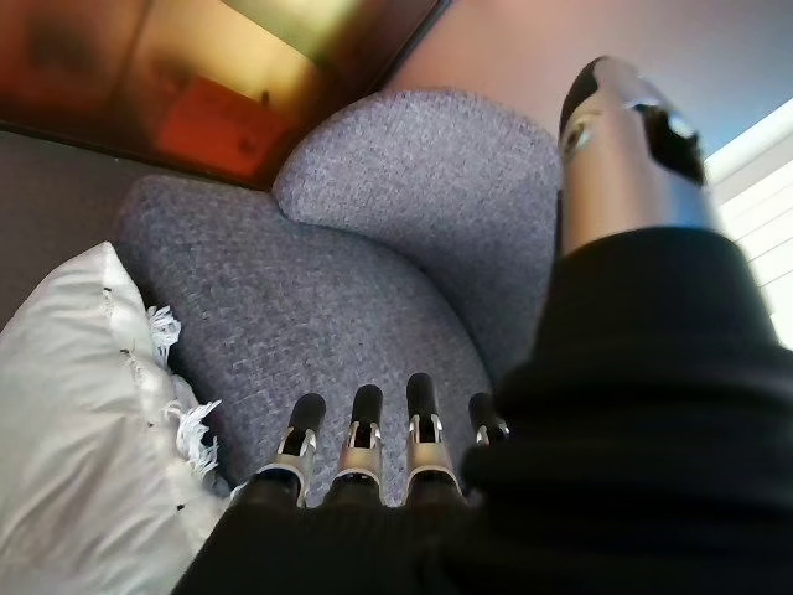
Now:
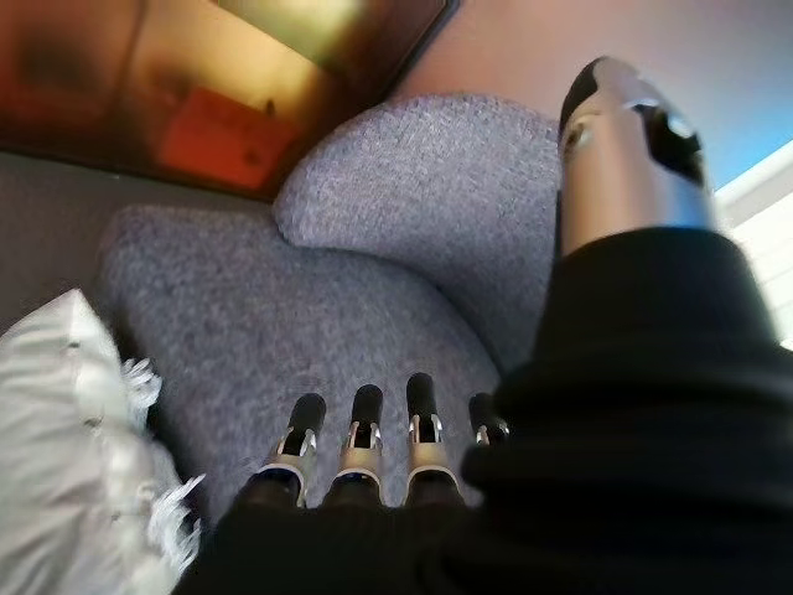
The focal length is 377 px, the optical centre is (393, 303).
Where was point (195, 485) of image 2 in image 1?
[213, 407]
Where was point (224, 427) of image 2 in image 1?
[238, 361]
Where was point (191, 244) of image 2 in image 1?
[204, 211]
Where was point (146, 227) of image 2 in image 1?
[164, 194]
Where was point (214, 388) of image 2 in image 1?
[229, 330]
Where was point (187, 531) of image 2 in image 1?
[207, 443]
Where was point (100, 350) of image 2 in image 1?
[129, 295]
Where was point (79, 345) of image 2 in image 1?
[111, 289]
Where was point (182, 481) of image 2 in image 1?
[202, 403]
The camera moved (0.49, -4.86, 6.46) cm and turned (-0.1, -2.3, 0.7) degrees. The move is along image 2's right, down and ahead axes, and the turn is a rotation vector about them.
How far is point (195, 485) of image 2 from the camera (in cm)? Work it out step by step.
In image 1: (213, 407)
Lens distortion: small
With the camera's turn undone = (213, 407) rotated by (0.1, 2.3, -0.7) degrees = (233, 406)
Shift in y = 406 − 485 = -79 px
Pixels from centre = 406 − 303 = 103 px
Depth = (focal length × move down − pixels from centre × move ahead) / shift = (377 × (-4.86) − 103 × 6.46) / (-79) = (-1832.22 − 665.38) / (-79) = -2497.6 / (-79) = 31.6 cm
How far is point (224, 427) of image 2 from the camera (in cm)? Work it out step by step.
In image 1: (238, 361)
Lens distortion: small
With the camera's turn undone = (238, 361) rotated by (0.1, 2.3, -0.7) degrees = (256, 361)
Shift in y = 361 − 427 = -66 px
Pixels from centre = 361 − 303 = 58 px
Depth = (focal length × move down − pixels from centre × move ahead) / shift = (377 × (-4.86) − 58 × 6.46) / (-66) = (-1832.22 − 374.68) / (-66) = -2206.9 / (-66) = 33.4 cm
